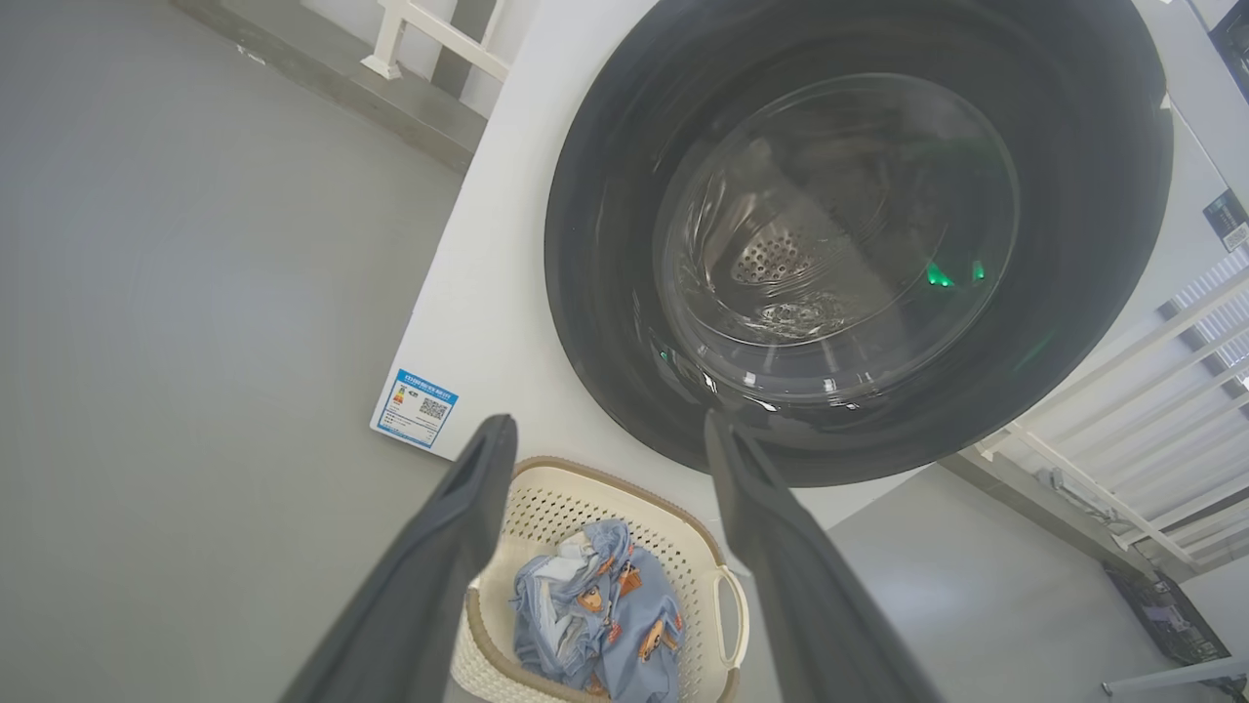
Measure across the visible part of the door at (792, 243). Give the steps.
Real size ≈ 47.0 cm
Edges: (543, 243), (1153, 243)
Size in the image = 1153 - 543 = 610 px
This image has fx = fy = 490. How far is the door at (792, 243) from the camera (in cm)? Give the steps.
Depth = focal length · real size / size in the image = 490 · 47.0 / 610 = 37.8 cm
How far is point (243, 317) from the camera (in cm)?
58.1
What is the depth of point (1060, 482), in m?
1.593
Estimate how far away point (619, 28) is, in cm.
31.5
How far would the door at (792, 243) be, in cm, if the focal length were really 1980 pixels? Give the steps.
Depth = focal length · real size / size in the image = 1980 · 47.0 / 610 = 152.6 cm
